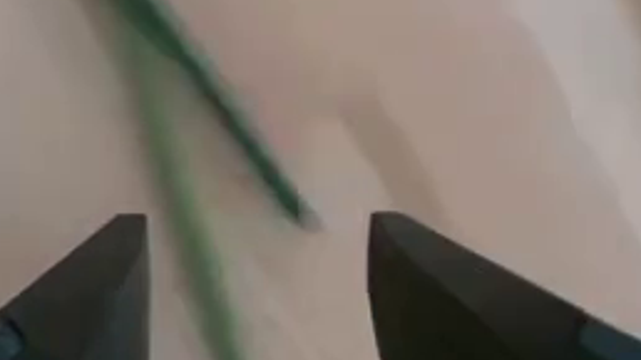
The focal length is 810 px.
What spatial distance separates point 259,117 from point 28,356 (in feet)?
0.329

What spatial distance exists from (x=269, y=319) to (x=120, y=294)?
3.19 inches

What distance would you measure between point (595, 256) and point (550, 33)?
58 mm

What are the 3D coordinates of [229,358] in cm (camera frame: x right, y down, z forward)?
(-1.8, 3.4, 15.6)

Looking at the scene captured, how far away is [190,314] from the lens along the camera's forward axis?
151 millimetres

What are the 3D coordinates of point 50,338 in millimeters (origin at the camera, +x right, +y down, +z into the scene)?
(-23, 14, 68)

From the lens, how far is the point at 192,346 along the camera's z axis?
0.495 ft

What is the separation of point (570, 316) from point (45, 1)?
0.098 m

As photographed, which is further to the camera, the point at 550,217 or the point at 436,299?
the point at 550,217

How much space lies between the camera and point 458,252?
99 mm

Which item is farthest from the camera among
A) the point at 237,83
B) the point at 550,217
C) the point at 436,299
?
the point at 550,217

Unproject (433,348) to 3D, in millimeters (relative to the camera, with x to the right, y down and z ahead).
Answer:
(11, 17, 88)

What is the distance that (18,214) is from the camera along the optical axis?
0.131m

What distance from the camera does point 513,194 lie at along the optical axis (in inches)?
7.99

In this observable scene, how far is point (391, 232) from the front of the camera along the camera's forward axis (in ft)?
0.341

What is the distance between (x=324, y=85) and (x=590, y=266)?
0.301ft

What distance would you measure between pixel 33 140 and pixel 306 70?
0.196 ft

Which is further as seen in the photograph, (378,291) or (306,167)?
(306,167)

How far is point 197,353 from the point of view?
0.497 ft

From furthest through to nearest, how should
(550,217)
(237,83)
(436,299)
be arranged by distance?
1. (550,217)
2. (237,83)
3. (436,299)

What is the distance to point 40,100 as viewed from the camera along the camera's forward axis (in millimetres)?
134

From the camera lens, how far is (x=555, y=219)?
212 millimetres
